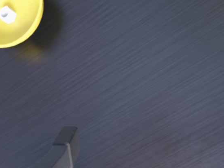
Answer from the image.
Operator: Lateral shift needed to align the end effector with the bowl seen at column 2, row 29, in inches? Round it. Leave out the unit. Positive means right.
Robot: -7
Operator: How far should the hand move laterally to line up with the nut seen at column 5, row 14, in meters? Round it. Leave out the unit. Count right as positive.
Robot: -0.18
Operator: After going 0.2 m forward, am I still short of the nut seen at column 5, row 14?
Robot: no
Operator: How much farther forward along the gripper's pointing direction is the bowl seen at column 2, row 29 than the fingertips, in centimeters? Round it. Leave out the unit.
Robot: 17
